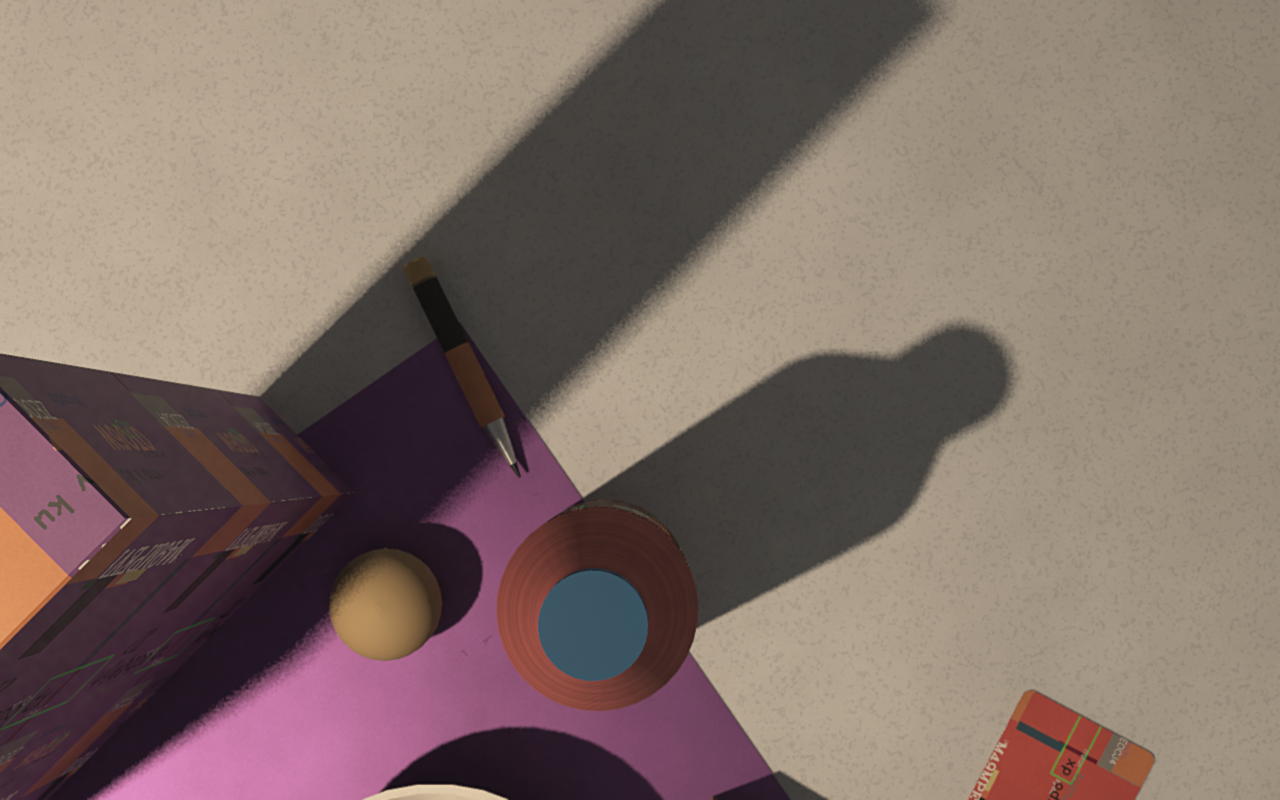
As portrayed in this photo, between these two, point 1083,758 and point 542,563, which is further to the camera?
point 1083,758

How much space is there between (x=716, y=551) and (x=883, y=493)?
0.065 meters

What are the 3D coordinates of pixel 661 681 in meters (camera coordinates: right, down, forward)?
(0.006, 0.084, 0.542)

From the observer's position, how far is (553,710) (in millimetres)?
666

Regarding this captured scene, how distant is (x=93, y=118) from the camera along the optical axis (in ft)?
2.213

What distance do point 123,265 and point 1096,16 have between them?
1.227 feet

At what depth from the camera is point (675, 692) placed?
667 mm

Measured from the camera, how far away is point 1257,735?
667 mm

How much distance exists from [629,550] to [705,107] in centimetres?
21.3

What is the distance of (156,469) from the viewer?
1.415 feet

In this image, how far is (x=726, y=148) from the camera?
67.4 cm

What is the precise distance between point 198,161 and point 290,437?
11.2 cm

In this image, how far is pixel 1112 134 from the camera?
67.4cm

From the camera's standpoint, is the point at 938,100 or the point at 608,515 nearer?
the point at 608,515

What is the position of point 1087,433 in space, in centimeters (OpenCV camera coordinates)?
(16.6, 1.2, 67.1)

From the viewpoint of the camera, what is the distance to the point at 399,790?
0.619 meters

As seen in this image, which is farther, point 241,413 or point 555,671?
point 241,413
